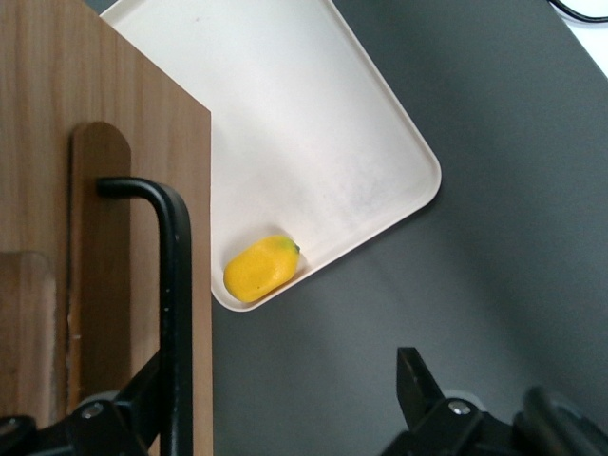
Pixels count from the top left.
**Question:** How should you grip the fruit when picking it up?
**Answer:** Gently, around its middle

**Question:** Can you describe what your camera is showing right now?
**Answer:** A yellow fruit sits near the corner of a white tray on a grey surface, with a wooden panel with a black handle on the left and black gripper parts along the bottom edge.

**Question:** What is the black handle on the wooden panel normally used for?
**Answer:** Pulling it open or closed

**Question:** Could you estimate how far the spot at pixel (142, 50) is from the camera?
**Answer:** The estimated depth of the spot at pixel (142, 50) from the camera is 16.7 in.

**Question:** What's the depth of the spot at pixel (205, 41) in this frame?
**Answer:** The spot at pixel (205, 41) lies at roughly 16.0 in from the camera.

